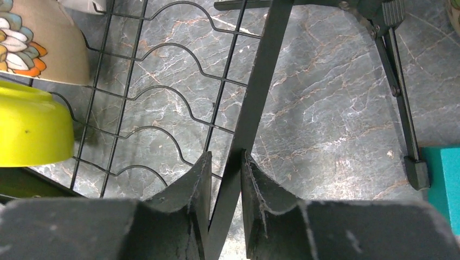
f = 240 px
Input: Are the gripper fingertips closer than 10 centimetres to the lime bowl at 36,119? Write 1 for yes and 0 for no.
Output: 0
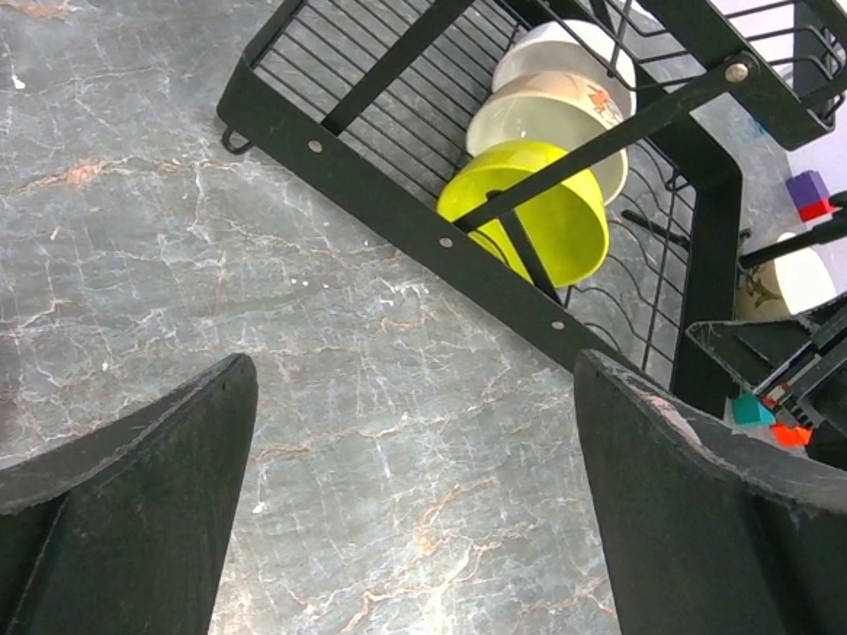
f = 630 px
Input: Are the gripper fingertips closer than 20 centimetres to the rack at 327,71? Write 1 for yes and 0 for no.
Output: 0
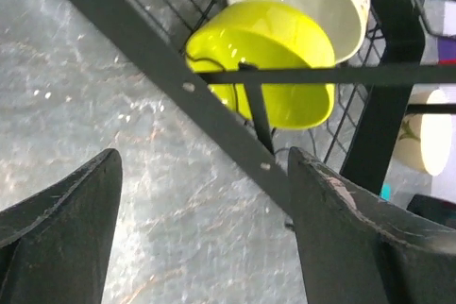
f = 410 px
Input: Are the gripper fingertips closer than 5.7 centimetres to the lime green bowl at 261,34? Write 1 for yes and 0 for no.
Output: 0
